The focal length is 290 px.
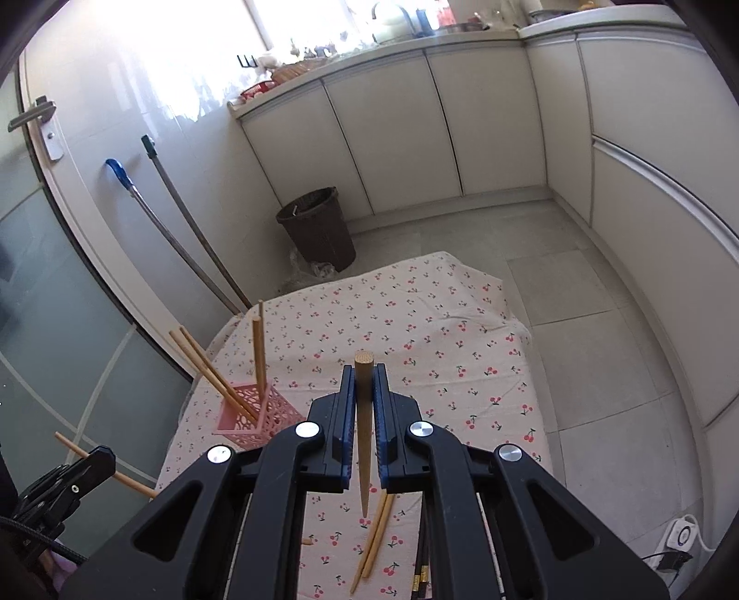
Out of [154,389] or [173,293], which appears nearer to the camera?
[154,389]

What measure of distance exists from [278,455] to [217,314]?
844 millimetres

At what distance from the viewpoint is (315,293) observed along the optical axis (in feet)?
1.96

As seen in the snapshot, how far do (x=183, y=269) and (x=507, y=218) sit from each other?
3.901ft

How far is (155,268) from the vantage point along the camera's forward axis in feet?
1.93

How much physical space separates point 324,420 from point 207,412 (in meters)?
0.50

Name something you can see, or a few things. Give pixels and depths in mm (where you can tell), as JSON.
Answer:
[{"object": "cherry-print tablecloth", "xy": [439, 332], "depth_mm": 412}, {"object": "brown bin", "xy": [318, 228], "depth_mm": 1000}, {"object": "pink lattice basket", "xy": [251, 417]}]

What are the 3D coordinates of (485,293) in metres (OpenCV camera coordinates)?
(0.221, -0.021, 0.486)

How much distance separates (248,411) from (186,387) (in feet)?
1.10

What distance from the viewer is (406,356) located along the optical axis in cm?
40.3

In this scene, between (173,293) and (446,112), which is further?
(446,112)

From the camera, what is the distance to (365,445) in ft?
0.45

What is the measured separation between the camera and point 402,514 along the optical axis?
0.817 ft

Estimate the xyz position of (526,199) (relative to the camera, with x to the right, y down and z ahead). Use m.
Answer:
(0.722, -0.470, 1.055)

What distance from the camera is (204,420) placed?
44.2 centimetres

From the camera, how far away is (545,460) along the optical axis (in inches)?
9.16

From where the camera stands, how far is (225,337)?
0.64 metres

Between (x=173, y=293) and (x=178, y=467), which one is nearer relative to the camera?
(x=178, y=467)
